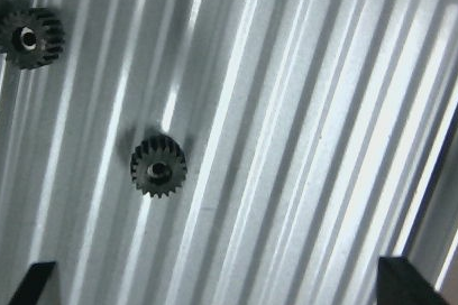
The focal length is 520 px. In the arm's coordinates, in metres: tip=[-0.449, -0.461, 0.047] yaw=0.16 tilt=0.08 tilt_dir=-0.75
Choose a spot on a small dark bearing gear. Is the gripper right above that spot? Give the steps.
Small dark bearing gear: at (157, 158)
Where the gripper would land: (198, 200)
Error right in the picture ≈ -0.017 m
Error up in the picture ≈ 0.023 m
Picture right, in the arm's axes = (cos(yaw), sin(yaw)) = (cos(0.16), sin(0.16)) = (0.987, 0.159)
Picture up, in the arm's axes = (-sin(yaw), cos(yaw)) = (-0.159, 0.987)
Move = error right × picture right + error up × picture up = -0.017 × (0.987, 0.159) + 0.023 × (-0.159, 0.987) = (-0.020, 0.020) m
Goal = tip + move = (-0.449, -0.461) + (-0.020, 0.020) = (-0.469, -0.441) m
Distance to move = √((-0.020)² + 0.020²) = 0.028 m
Lined up (within 0.02 m)? 0.028 ≥ 0.02, so no
